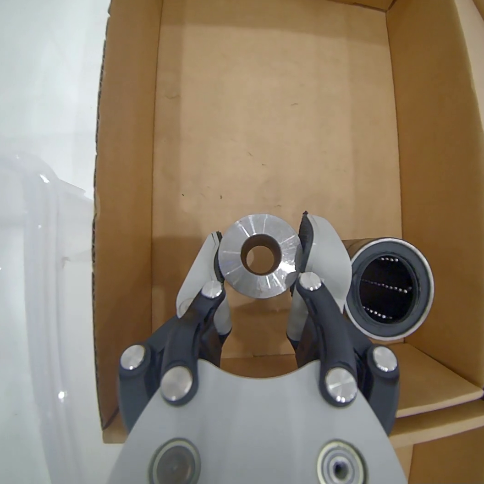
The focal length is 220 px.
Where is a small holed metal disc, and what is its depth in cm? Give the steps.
Location: (267, 231)
Edges: (252, 297), (265, 214)
Size in pixels = sqrt((265 - 252)^2 + (297 - 214)^2) = 84 px
Real size ≈ 4.0 cm
Depth = focal length * real size / size in pixels = 220 * 4.0 / 84 = 10.5 cm
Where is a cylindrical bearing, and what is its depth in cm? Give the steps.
Location: (389, 299)
Edges: (388, 238), (389, 340)
Size in pixels = sqrt((389 - 388)^2 + (340 - 238)^2) = 102 px
Real size ≈ 5.1 cm
Depth = focal length * real size / size in pixels = 220 * 5.1 / 102 = 11.0 cm
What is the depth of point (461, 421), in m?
0.113
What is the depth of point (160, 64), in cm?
16.6
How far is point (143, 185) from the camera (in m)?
0.145
